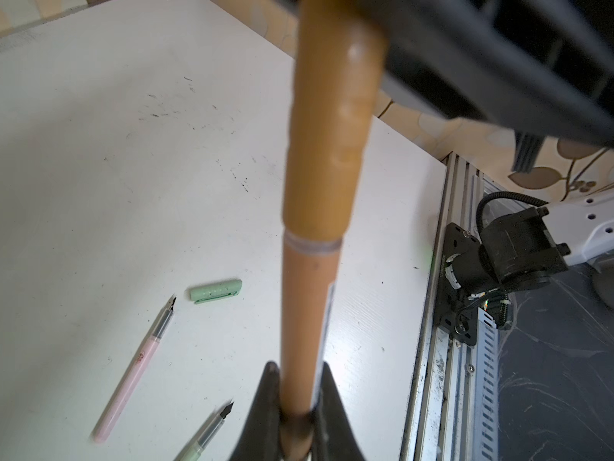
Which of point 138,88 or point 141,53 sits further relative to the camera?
point 141,53

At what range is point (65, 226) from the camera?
0.889 feet

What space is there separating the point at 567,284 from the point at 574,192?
0.620 ft

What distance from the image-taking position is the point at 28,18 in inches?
14.70

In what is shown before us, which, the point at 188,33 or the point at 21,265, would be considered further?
the point at 188,33

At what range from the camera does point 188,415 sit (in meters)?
0.243

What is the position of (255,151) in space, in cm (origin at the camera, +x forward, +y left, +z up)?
(40.9, 8.3, 11.8)

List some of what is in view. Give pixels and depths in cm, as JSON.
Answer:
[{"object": "tan-brown pen", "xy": [308, 320], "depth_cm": 5.5}, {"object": "tan-brown cap", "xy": [332, 139], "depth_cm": 3.8}, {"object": "pink pen", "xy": [133, 371], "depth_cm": 23.9}]

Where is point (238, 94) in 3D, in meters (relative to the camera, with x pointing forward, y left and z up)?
(0.451, 0.123, 0.226)

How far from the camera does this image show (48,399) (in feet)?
0.699

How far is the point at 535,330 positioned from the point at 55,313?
680 millimetres

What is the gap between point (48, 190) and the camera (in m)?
0.280

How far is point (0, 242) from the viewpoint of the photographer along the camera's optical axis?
0.804 feet

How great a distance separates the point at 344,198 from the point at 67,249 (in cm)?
34.2

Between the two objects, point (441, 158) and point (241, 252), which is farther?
point (441, 158)

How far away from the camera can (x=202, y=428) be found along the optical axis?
0.243m

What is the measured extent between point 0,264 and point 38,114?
0.189m

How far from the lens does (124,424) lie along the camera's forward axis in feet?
0.735
